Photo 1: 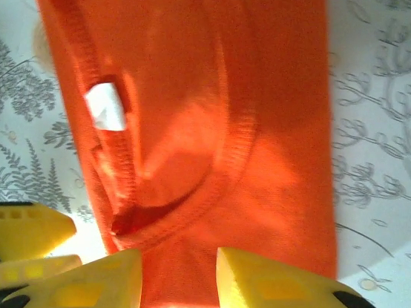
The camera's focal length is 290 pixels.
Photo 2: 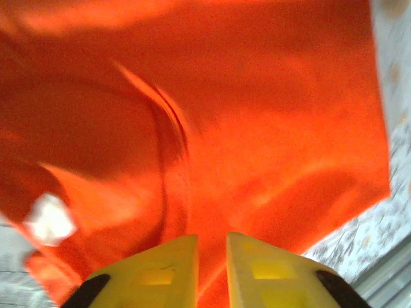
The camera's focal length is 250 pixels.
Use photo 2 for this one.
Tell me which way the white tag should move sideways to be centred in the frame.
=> right
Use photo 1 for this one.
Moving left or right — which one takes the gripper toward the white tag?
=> left
